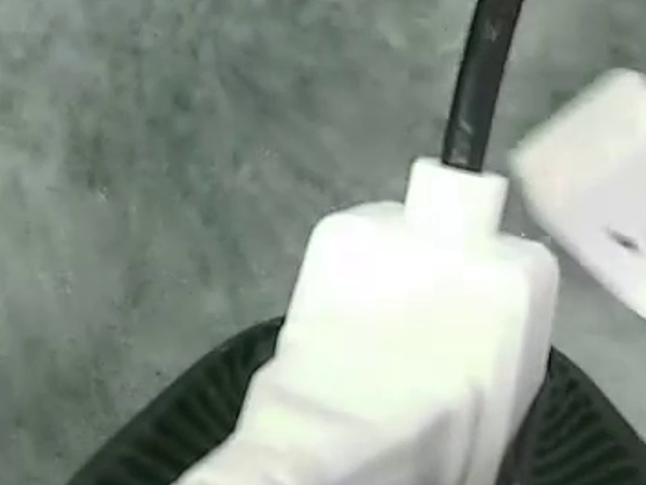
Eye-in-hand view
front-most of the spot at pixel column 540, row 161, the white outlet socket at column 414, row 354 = the white outlet socket at column 414, row 354
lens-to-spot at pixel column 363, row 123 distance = 180 millimetres
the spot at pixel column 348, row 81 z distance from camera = 176 millimetres
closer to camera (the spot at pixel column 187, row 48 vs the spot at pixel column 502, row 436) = the spot at pixel column 502, row 436
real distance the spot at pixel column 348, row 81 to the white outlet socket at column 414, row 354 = 84 millimetres
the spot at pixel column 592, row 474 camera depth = 94 millimetres
